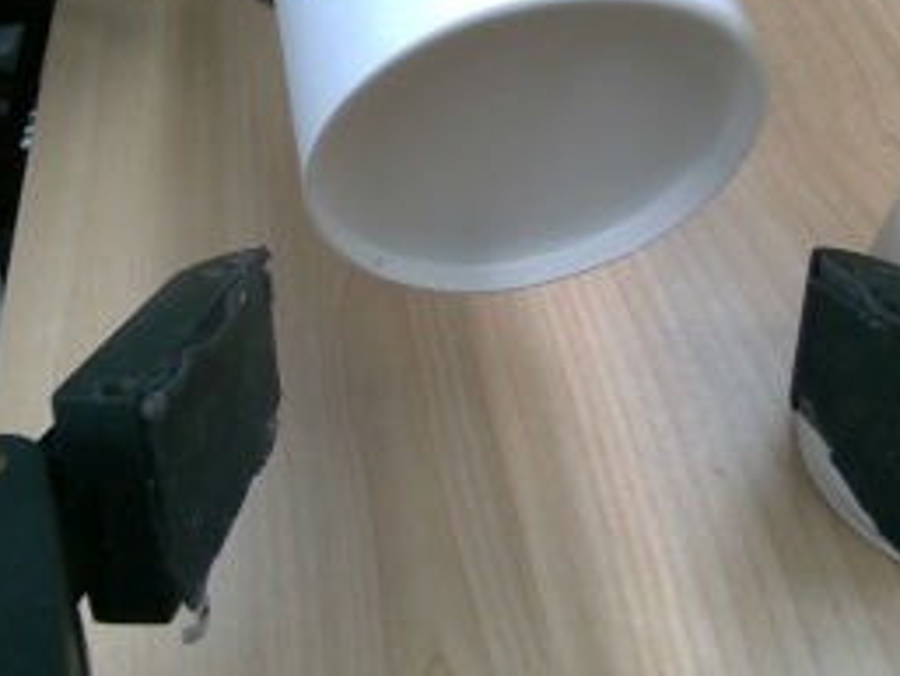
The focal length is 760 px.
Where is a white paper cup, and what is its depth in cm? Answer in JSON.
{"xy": [523, 71], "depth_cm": 8.6}
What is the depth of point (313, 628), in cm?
18.9
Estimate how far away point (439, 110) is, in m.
0.09
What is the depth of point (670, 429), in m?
0.20
